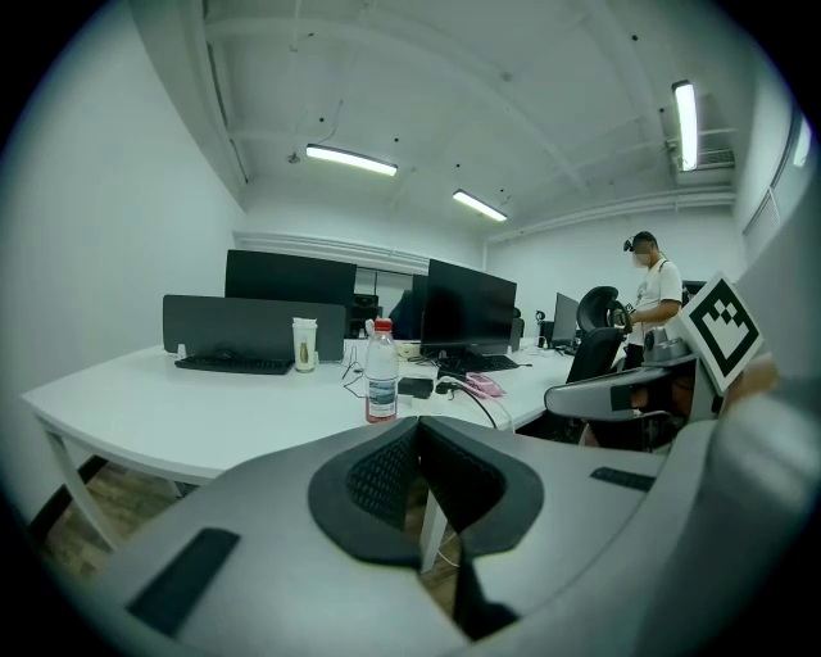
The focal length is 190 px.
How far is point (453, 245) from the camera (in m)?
4.100
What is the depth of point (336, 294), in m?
0.893
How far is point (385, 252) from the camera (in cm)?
343.5
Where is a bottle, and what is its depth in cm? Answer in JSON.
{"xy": [381, 374], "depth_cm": 33.0}
